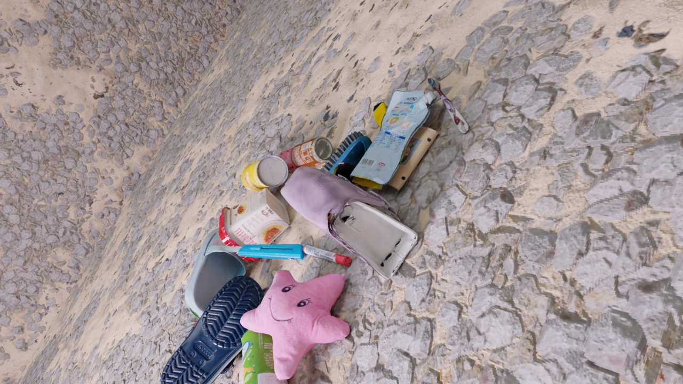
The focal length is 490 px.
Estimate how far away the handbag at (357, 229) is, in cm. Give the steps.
Opposite edges: (293, 171), (407, 255)
Actual size parallel to the image plane ≈ 21.9 cm
Apparent size = √((407 − 293)² + (255 − 171)²) = 142 px
Distance from the camera = focal length × actual size / apparent size = 490 × 21.9 / 142 = 75.6 cm
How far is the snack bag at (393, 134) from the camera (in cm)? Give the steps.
Opposite edges: (426, 92), (375, 188)
Actual size parallel to the image plane ≈ 18.3 cm
Apparent size = √((426 − 375)² + (188 − 92)²) = 109 px
Distance from the camera = focal length × actual size / apparent size = 490 × 18.3 / 109 = 82.3 cm
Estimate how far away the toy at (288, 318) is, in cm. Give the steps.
Opposite edges: (259, 333), (340, 274)
Actual size parallel to the image plane ≈ 15.9 cm
Apparent size = √((340 − 259)² + (333 − 274)²) = 100 px
Distance from the camera = focal length × actual size / apparent size = 490 × 15.9 / 100 = 77.9 cm
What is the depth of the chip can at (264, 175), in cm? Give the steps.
Opposite edges: (241, 174), (288, 173)
Actual size parallel to the image plane ≈ 11.0 cm
Apparent size = √((288 − 241)² + (174 − 173)²) = 47 px
Distance from the camera = focal length × actual size / apparent size = 490 × 11.0 / 47 = 114.7 cm
